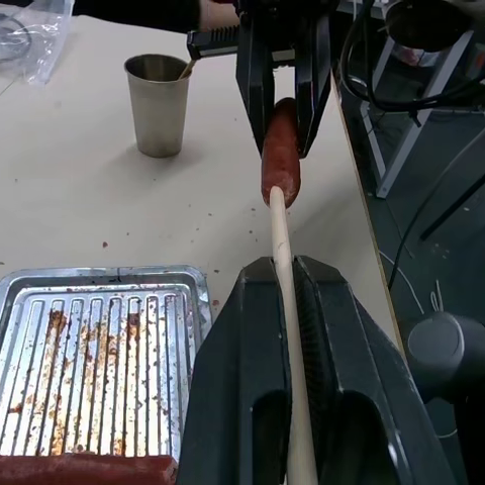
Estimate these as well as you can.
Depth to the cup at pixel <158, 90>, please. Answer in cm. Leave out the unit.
36.3

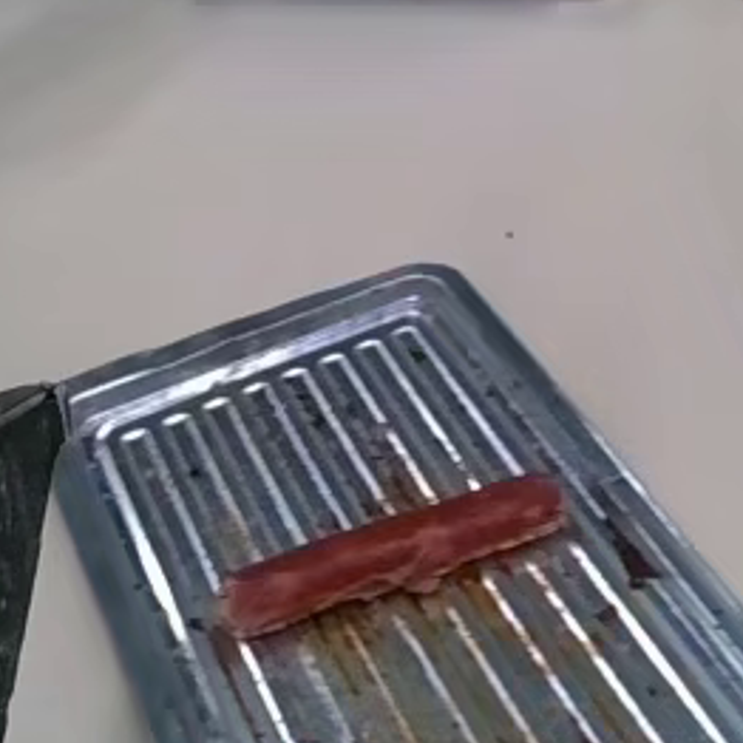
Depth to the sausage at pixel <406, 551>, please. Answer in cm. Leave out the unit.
27.5

